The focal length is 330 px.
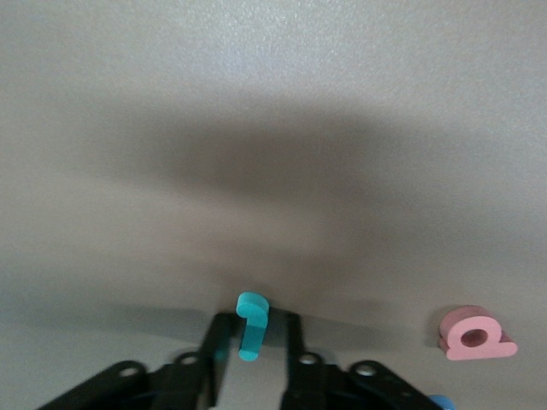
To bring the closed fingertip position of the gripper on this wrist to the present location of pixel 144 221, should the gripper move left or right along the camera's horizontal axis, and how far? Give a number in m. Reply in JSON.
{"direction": "left", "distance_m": 0.045}

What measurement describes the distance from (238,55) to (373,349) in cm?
14.3

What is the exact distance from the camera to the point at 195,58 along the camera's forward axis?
115mm

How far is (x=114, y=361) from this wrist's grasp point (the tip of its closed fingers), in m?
0.07

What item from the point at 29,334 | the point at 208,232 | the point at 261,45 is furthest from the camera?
the point at 29,334

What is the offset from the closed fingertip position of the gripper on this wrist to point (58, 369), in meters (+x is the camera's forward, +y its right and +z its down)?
(0.003, -0.100, 0.019)

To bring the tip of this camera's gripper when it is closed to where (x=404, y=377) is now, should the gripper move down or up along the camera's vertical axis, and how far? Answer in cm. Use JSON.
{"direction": "down", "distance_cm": 2.3}

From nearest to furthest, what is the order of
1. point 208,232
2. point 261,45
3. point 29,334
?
point 261,45, point 208,232, point 29,334

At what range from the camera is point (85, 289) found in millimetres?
150

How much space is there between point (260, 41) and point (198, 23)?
0.02m

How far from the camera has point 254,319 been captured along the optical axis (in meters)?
0.15

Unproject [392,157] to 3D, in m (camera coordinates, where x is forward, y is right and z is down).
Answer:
(0.126, 0.045, -0.020)

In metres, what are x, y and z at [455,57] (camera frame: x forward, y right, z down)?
(0.114, 0.062, -0.052)

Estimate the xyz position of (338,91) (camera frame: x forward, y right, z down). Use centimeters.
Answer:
(11.8, 2.2, -4.2)

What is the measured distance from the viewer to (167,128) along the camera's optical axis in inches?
4.87

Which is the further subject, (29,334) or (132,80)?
(29,334)

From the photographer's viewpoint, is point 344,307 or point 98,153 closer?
point 98,153

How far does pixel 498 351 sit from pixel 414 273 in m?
0.06

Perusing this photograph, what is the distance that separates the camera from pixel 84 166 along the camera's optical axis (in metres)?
0.13

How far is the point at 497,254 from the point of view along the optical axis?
5.53 inches

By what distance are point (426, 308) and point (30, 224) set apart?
177 mm

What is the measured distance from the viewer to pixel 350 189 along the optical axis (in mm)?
131

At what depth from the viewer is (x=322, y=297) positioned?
0.489 ft

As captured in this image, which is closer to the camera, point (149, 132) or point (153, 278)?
point (149, 132)

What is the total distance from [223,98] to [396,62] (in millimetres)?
62

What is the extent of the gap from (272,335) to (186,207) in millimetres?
73

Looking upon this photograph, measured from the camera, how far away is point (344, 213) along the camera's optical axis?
135mm
